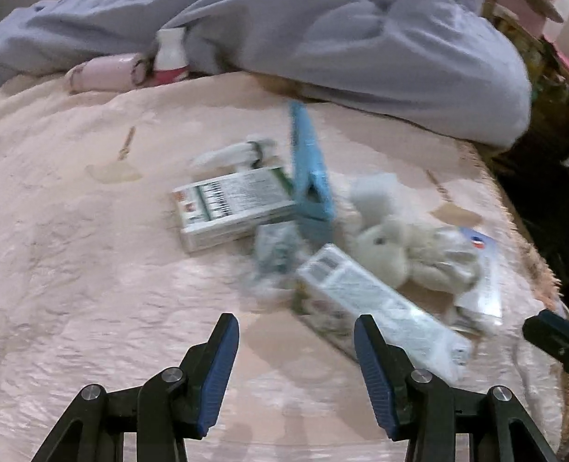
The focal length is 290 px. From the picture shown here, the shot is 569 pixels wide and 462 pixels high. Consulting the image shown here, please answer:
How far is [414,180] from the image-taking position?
12.55 inches

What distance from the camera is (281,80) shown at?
0.378m

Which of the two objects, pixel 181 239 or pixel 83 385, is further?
pixel 181 239

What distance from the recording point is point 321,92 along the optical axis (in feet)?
1.176

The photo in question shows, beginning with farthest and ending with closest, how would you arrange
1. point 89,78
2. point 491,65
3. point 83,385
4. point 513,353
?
point 89,78
point 491,65
point 513,353
point 83,385

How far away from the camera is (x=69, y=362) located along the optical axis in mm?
140

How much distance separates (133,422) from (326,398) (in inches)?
5.27

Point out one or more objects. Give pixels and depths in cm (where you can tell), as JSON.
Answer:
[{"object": "long white carton", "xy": [385, 317], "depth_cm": 14.9}, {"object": "bedspread", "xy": [44, 252]}, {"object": "blue packet", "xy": [309, 174], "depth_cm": 19.6}, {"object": "green-and-white box", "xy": [230, 208], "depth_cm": 22.2}, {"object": "small plush toy", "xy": [401, 248], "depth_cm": 19.9}, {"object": "grey blanket", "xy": [299, 21], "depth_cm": 29.0}]

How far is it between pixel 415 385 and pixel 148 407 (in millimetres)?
74

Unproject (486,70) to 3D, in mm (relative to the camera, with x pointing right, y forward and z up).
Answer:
(250, 252, 211)

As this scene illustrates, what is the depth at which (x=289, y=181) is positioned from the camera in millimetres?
252

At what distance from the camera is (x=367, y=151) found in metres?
0.339

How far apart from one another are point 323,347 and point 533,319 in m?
0.161

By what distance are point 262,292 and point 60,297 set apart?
165 mm

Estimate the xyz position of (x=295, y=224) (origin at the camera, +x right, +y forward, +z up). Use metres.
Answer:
(0.008, 0.213, 0.005)

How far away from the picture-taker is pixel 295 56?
313mm

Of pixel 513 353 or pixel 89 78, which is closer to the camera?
pixel 513 353

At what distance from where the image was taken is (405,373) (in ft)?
0.242
